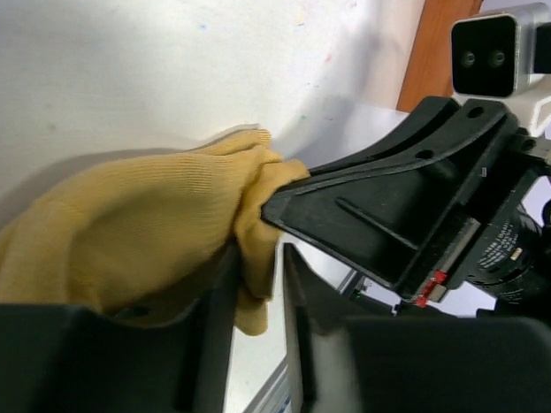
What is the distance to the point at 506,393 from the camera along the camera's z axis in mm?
29

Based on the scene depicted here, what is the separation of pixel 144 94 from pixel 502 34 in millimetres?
184

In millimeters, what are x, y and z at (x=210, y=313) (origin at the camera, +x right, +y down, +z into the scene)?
(-17, 28, 89)

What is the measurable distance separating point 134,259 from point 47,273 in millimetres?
30

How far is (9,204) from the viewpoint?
7.0 cm

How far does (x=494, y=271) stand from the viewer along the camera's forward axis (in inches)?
7.68

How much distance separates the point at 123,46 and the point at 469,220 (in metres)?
0.15

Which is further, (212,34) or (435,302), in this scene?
(435,302)

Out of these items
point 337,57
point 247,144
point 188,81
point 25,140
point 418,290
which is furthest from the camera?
point 337,57

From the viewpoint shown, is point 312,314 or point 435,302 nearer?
point 312,314

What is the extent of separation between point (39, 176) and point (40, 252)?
0.02m

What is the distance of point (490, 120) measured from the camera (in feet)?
0.50

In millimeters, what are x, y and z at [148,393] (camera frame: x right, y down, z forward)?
(-21, 31, 56)

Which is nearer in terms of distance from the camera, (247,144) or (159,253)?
(159,253)

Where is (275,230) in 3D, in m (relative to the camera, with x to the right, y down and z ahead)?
(0.000, 0.010, 0.149)

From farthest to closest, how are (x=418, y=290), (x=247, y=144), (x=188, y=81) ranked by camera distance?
(x=418, y=290) > (x=247, y=144) > (x=188, y=81)

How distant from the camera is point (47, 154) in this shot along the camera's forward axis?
73mm

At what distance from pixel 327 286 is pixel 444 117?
5.20 inches

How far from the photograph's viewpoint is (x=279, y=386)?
32.3 cm

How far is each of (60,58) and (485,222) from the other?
17.3 cm

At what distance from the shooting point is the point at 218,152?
0.406ft

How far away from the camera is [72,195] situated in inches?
3.00

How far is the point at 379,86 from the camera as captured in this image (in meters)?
0.32
